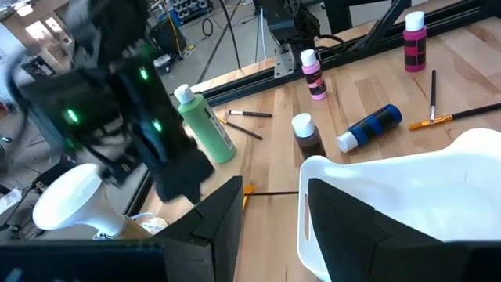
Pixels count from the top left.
Q1. Forward distance along the gripper's axis, fingertips to the blue bottle at (x=378, y=124)?
A1. Around 26.4 cm.

Q2. How far is it, along the gripper's heading, from the fingertips to the green bottle at (x=196, y=110)?
A2. Around 31.8 cm.

Q3. Horizontal alignment with the blue bottle at (x=378, y=124) requires moving which way, left or right?
A3. Right.

Q4. What's the left-right separation from the fingertips to the green bottle at (x=196, y=110)?
A4. 10.5 cm left.

